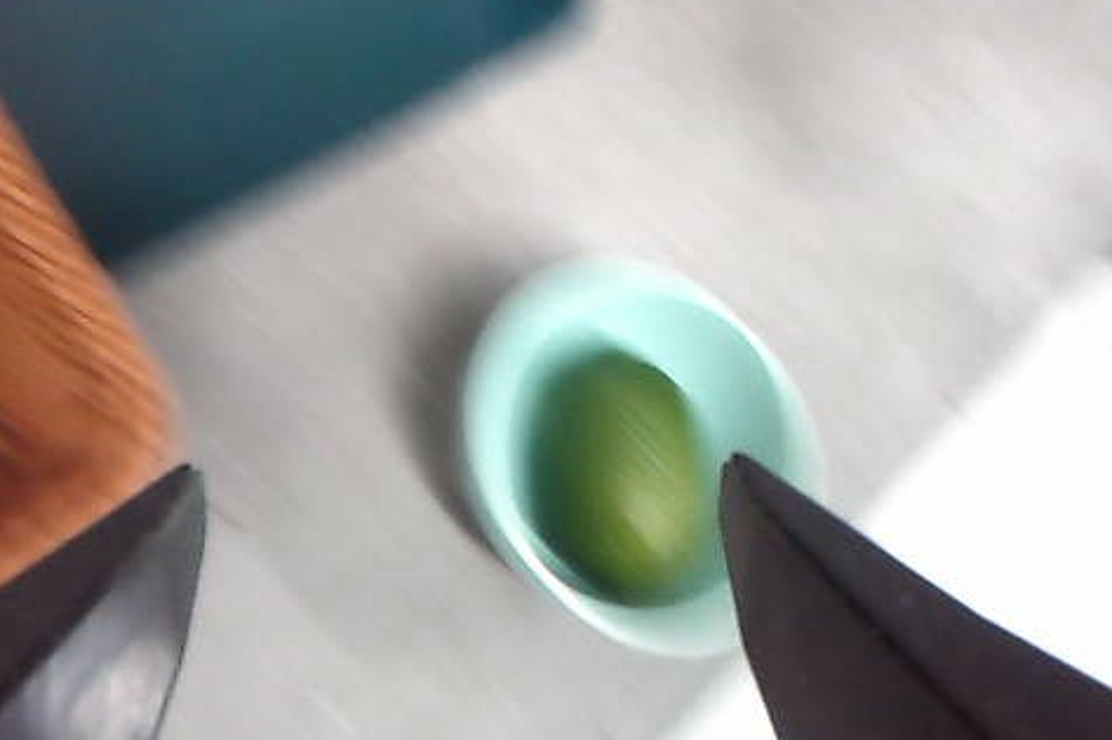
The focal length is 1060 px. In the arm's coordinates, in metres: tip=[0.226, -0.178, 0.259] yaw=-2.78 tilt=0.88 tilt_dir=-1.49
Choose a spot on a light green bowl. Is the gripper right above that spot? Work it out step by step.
Light green bowl: pixel (586, 304)
Going straight down, the gripper lands at: (228, 675)
Error right in the image: about 0.112 m
Error up in the image: about 0.122 m
Image right, in the arm's axes = (cos(yaw), sin(yaw)) = (cos(-2.78), sin(-2.78)) = (-0.935, -0.354)
Image up, in the arm's axes = (-sin(yaw), cos(yaw)) = (0.354, -0.935)
Move = error right * image right + error up * image up = 0.112 * (-0.935, -0.354) + 0.122 * (0.354, -0.935) = (-0.062, -0.154) m
New position = tip + move = (0.226, -0.178) + (-0.062, -0.154) = (0.164, -0.332) m
Distance to move = sqrt((-0.062)^2 + (-0.154)^2) = 0.166 m
Lined up (within 0.02 m)? 0.166 >= 0.02, so no
